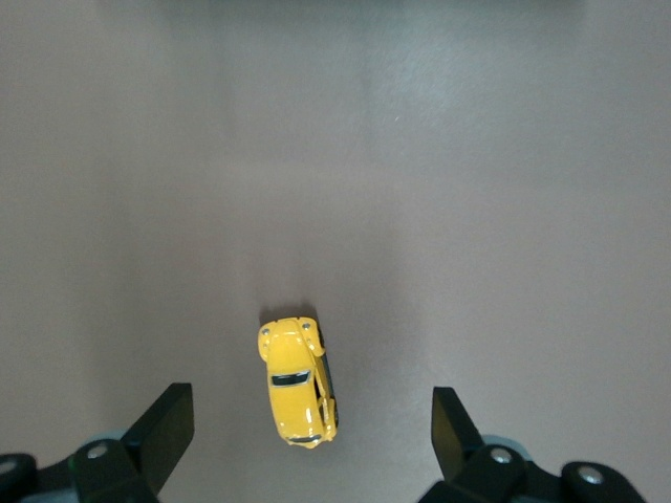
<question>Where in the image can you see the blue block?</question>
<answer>I can't find the blue block in this picture.</answer>
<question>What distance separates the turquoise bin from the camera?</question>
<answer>I'd need a view that shows the turquoise bin, and this one doesn't.</answer>
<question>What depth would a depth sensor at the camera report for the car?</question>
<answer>0.300m</answer>
